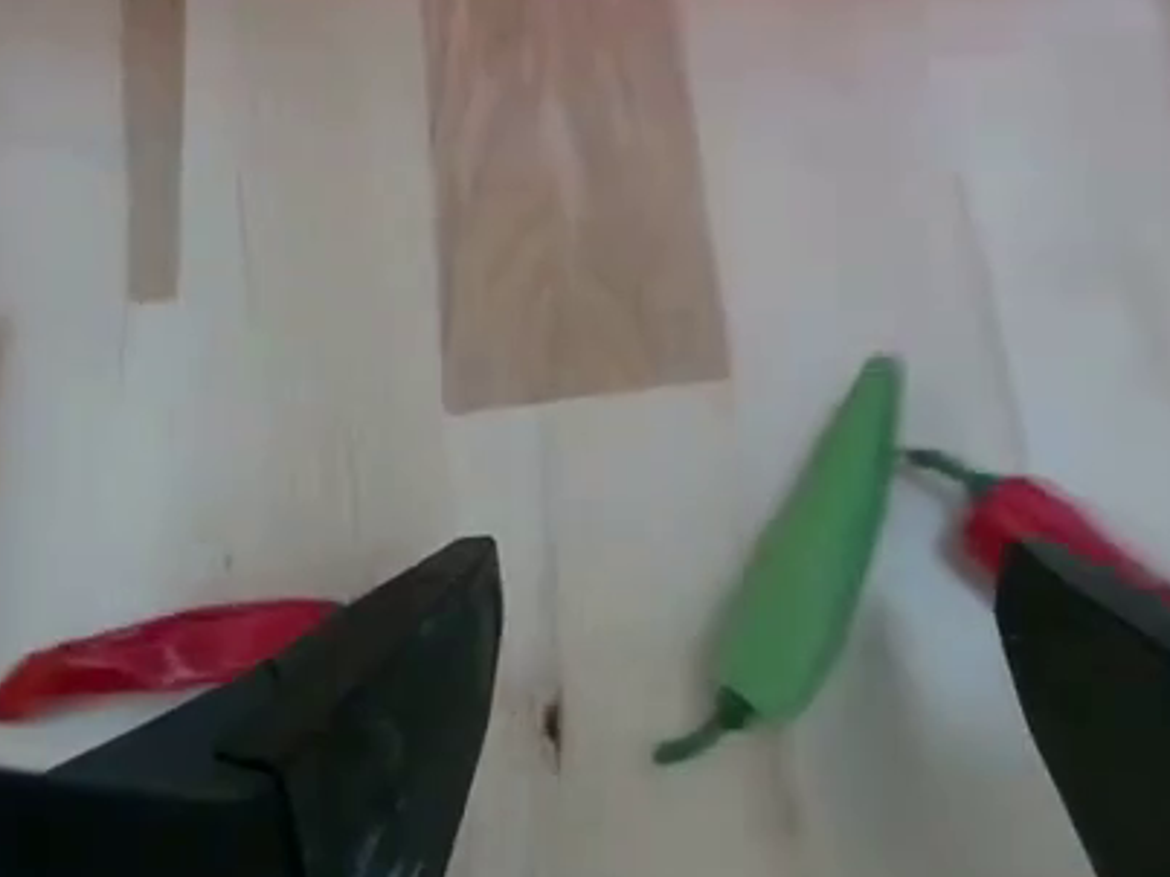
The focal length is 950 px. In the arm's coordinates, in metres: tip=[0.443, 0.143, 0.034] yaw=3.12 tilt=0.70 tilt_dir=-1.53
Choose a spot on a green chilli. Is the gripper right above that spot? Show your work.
Green chilli: pixel (811, 576)
Going straight down, the gripper lands at: (746, 609)
Error right in the picture: about 0.009 m
Error up in the picture: about 0.004 m
Picture right, in the arm's axes = (cos(yaw), sin(yaw)) = (cos(3.12), sin(3.12)) = (-1.000, 0.022)
Picture up, in the arm's axes = (-sin(yaw), cos(yaw)) = (-0.022, -1.000)
Move = error right * picture right + error up * picture up = 0.009 * (-1.000, 0.022) + 0.004 * (-0.022, -1.000) = (-0.009, -0.004) m
New position = tip + move = (0.443, 0.143) + (-0.009, -0.004) = (0.434, 0.139) m
Distance to move = sqrt((-0.009)^2 + (-0.004)^2) = 0.010 m
Lined up (within 0.02 m)? 0.010 < 0.02, so yes
